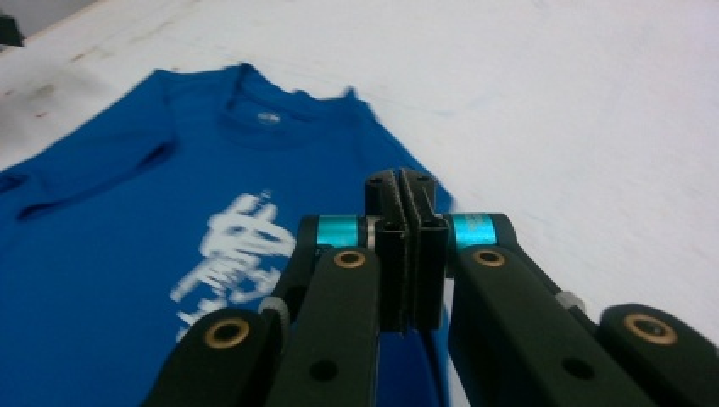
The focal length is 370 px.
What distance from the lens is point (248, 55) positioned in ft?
1.18

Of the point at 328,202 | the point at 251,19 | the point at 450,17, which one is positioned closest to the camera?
the point at 328,202

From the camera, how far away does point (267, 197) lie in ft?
0.76

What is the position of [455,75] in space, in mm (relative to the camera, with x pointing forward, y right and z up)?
(276, 72, 96)

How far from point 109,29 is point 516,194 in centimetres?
54.0

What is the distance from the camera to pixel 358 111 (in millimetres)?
247

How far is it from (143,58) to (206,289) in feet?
1.07

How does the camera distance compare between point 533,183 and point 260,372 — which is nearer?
point 260,372

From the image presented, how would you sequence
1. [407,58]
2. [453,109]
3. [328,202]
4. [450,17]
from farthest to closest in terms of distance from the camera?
[450,17], [407,58], [453,109], [328,202]

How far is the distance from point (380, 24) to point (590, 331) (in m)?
0.34

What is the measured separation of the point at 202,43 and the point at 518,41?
31.5cm

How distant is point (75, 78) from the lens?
0.40 metres

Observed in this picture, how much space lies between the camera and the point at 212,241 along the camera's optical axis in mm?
216

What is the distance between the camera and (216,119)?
0.29 m

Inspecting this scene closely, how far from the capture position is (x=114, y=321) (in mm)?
194

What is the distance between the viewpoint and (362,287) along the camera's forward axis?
0.07 m

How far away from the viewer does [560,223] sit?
0.18 metres

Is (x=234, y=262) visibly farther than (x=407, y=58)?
No

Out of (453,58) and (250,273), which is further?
(453,58)

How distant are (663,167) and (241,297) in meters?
0.23

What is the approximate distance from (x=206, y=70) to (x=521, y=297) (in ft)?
1.22

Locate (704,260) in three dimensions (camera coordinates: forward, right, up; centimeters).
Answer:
(16.1, 15.1, -2.5)

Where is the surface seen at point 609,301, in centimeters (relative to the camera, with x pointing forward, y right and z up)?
(15.8, 10.8, -4.2)
